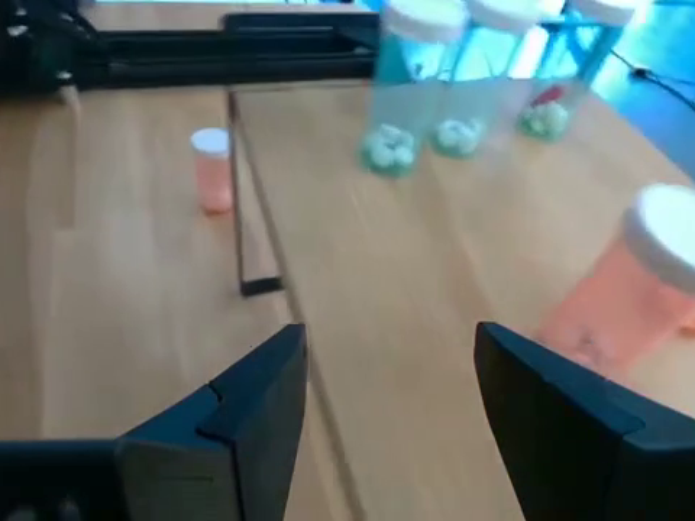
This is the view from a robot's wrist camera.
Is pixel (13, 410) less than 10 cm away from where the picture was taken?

Nope.

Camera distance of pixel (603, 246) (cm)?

18.1 cm.

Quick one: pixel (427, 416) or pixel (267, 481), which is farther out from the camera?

Pixel (427, 416).

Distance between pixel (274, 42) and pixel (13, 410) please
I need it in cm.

42.1 cm.

